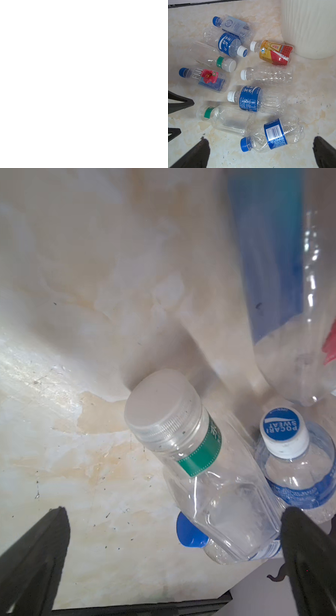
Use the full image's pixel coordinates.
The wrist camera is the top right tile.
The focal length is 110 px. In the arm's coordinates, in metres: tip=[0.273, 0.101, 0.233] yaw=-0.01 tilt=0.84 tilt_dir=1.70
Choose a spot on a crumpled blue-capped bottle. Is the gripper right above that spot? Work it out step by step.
Crumpled blue-capped bottle: at (278, 135)
Spot straight below the gripper: (271, 132)
Offset right in the picture: about 0.015 m
Offset up in the picture: about -0.006 m
Picture right, in the arm's axes = (cos(yaw), sin(yaw)) = (cos(-0.01), sin(-0.01)) = (1.000, -0.010)
Picture up, in the arm's axes = (-sin(yaw), cos(yaw)) = (0.010, 1.000)
Move = offset right * picture right + offset up * picture up = 0.015 * (1.000, -0.010) + (-0.006) * (0.010, 1.000) = (0.015, -0.006) m
Goal = tip + move = (0.273, 0.101) + (0.015, -0.006) = (0.288, 0.095) m
Length of the move = sqrt(0.015^2 + (-0.006)^2) = 0.016 m
Lined up (within 0.02 m)? 0.016 < 0.02, so yes
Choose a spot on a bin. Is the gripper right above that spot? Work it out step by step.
Bin: at (319, 23)
Spot straight below the gripper: (271, 132)
Offset right in the picture: about 0.111 m
Offset up in the picture: about 0.192 m
Picture right, in the arm's axes = (cos(yaw), sin(yaw)) = (cos(-0.01), sin(-0.01)) = (1.000, -0.010)
Picture up, in the arm's axes = (-sin(yaw), cos(yaw)) = (0.010, 1.000)
Move = offset right * picture right + offset up * picture up = 0.111 * (1.000, -0.010) + 0.192 * (0.010, 1.000) = (0.113, 0.191) m
Goal = tip + move = (0.273, 0.101) + (0.113, 0.191) = (0.386, 0.292) m
Length of the move = sqrt(0.113^2 + 0.191^2) = 0.222 m
Lined up (within 0.02 m)? 0.222 >= 0.02, so no
